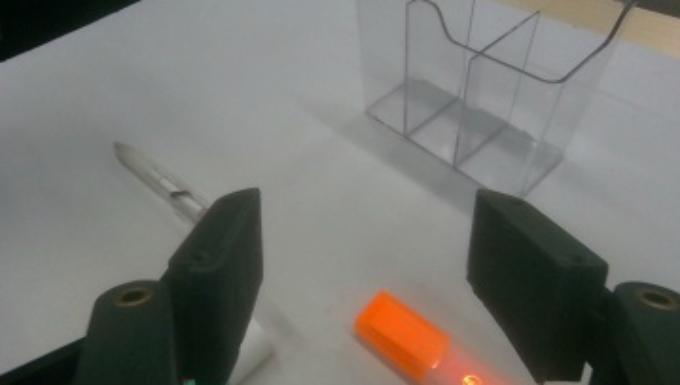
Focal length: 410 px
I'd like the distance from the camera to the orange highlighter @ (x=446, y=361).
17.7 cm

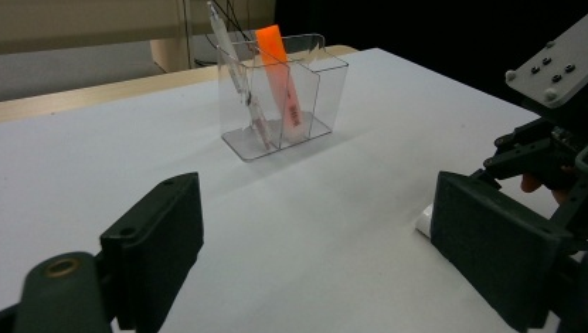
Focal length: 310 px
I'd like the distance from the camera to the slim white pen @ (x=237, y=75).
28.0 cm

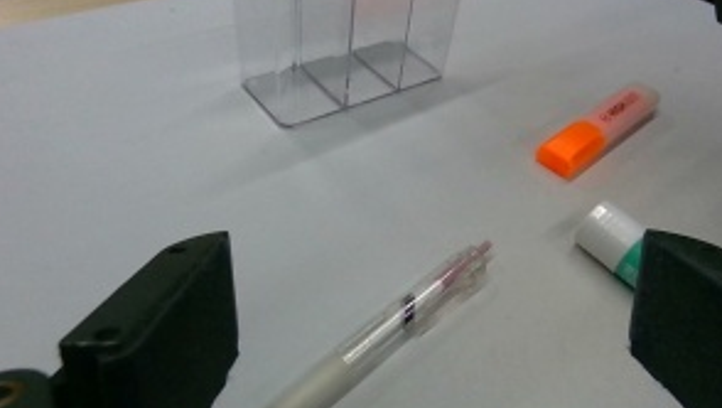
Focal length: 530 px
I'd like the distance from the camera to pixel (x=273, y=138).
31.3 cm

